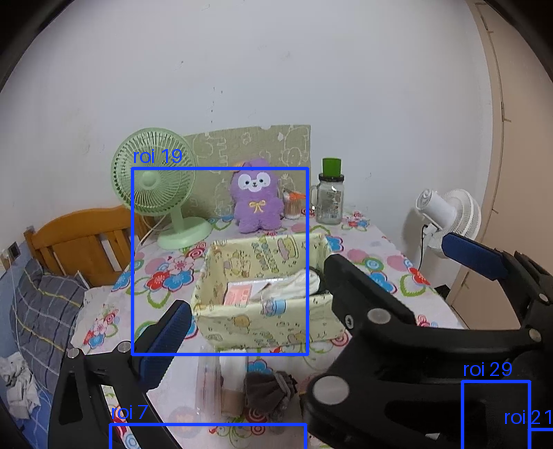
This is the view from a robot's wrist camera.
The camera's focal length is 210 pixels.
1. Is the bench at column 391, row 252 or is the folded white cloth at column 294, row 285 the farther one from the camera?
the bench
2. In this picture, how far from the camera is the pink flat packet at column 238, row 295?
35.7 cm
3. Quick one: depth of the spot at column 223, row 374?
23.0 cm
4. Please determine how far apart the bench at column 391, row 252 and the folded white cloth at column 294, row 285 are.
33.7 cm
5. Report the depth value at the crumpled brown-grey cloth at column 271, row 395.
18.9 cm
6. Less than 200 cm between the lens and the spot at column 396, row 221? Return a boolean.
true
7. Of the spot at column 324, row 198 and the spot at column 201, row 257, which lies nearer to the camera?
the spot at column 201, row 257
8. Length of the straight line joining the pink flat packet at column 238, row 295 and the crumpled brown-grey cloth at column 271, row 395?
19.4 cm
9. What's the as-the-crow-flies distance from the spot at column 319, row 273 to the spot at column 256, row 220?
29.1 cm
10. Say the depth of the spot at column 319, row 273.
32.8 cm
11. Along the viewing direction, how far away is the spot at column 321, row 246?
35.5 cm
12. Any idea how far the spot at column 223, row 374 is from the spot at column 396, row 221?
85.5 cm
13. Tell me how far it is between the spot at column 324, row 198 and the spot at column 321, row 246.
26.1 cm
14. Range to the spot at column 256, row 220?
56.9 cm
